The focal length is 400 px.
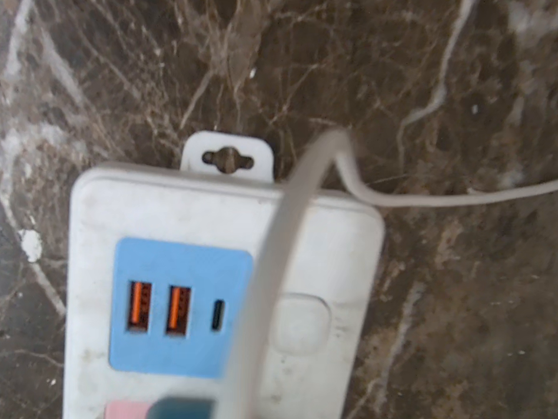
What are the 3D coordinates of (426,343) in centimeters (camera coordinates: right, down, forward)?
(5.0, 4.5, 14.9)

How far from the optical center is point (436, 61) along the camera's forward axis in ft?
0.440

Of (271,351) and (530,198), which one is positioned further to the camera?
(530,198)

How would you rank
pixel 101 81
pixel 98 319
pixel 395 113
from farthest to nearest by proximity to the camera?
1. pixel 395 113
2. pixel 101 81
3. pixel 98 319

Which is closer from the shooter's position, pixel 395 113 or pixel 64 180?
pixel 64 180

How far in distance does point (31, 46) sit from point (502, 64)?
0.137m

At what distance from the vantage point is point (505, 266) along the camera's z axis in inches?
5.93

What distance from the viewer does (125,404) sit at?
0.311 ft

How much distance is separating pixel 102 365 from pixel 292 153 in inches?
3.14

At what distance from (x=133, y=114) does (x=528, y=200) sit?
128 millimetres

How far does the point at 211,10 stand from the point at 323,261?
72 millimetres

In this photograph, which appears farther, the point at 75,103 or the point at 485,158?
the point at 485,158

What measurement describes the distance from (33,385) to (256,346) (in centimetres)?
8.3

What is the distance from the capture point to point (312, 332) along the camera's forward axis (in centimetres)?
10.3

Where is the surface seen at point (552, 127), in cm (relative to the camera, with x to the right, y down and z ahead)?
(8.1, -2.2, 14.6)

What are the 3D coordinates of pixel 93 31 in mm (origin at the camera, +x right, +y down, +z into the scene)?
(-52, -46, 108)

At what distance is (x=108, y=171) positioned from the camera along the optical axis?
88mm

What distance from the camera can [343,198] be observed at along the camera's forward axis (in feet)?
0.341

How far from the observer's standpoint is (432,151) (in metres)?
0.138

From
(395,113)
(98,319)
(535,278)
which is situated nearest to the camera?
(98,319)

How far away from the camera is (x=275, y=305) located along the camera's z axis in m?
0.099

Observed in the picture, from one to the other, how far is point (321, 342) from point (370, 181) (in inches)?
2.08

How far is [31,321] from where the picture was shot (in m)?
0.114
